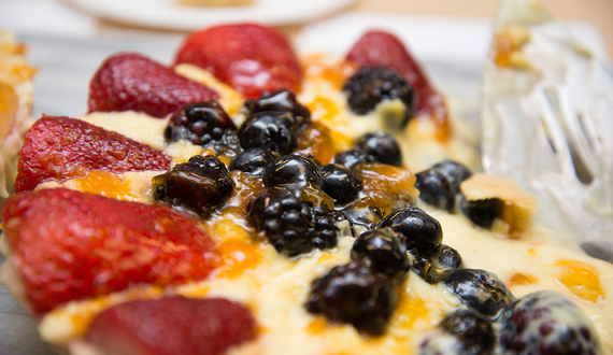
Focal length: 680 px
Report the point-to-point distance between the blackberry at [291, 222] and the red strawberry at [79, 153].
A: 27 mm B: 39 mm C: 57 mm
C
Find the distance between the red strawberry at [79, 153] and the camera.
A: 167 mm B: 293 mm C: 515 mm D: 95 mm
A
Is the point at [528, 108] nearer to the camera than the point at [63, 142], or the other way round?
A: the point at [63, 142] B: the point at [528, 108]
A
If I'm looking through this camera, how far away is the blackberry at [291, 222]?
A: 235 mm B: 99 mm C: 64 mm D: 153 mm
D
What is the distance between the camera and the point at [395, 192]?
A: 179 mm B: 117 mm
A
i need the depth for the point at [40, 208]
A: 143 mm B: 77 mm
A
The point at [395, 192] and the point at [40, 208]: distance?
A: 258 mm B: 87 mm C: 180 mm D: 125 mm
B
